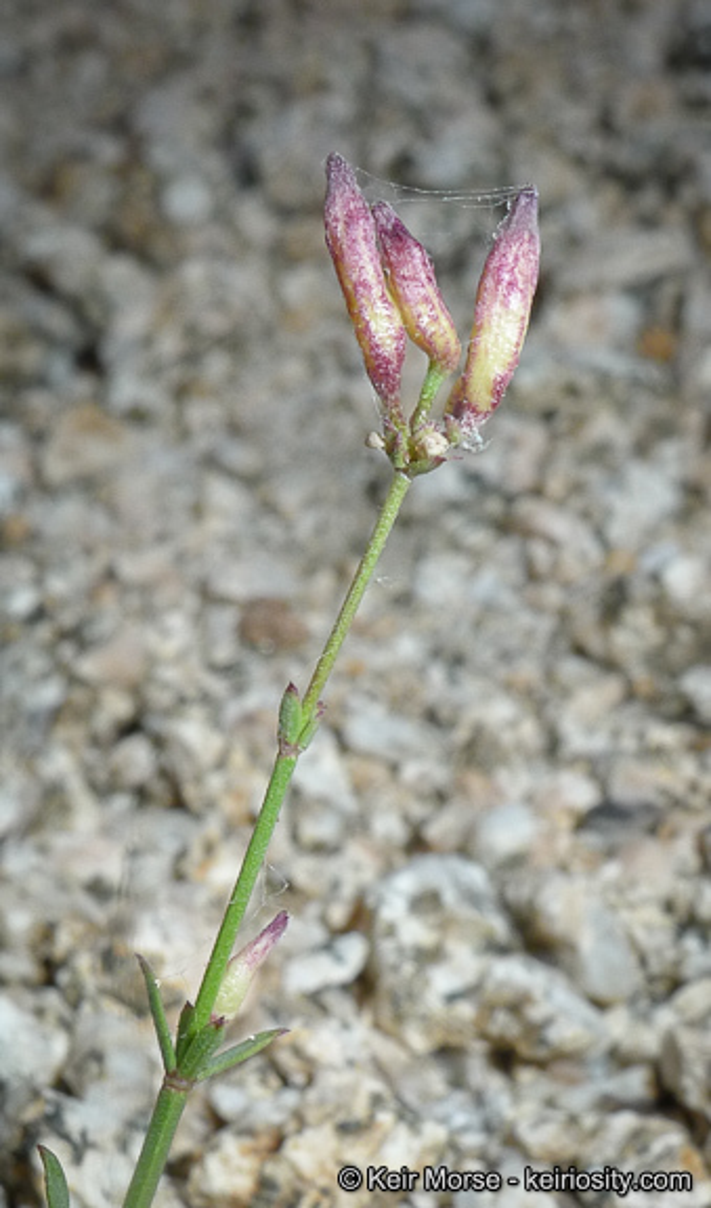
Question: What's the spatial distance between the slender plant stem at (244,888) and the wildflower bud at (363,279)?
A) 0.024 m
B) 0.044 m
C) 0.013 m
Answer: A

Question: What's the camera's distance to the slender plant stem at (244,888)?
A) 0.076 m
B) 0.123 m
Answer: A

